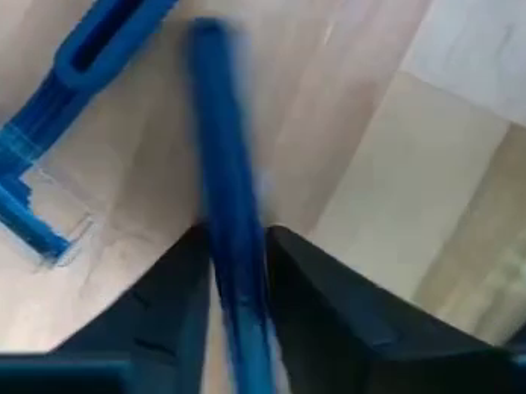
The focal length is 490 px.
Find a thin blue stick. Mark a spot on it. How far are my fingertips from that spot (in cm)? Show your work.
Where the fingertips would meet: at (252, 258), depth ≈ 10.9 cm
Thin blue stick: at (226, 188), depth ≈ 9.4 cm
Forward = object depth - fingertip depth = 9.4 - 10.9 = -1.5 cm
Right of the fingertips ≈ -0.6 cm
Down from the fingertips ≈ -1.6 cm
Straight-line distance = sqrt(forward^2 + right^2 + down^2) = sqrt((-1.5)^2 + (-0.6)^2 + (-1.6)^2) = 2.3 cm
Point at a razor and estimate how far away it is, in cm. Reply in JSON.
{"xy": [21, 143], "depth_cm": 9.0}
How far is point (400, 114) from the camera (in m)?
0.102
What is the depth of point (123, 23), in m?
0.083
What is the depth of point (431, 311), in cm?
12.1
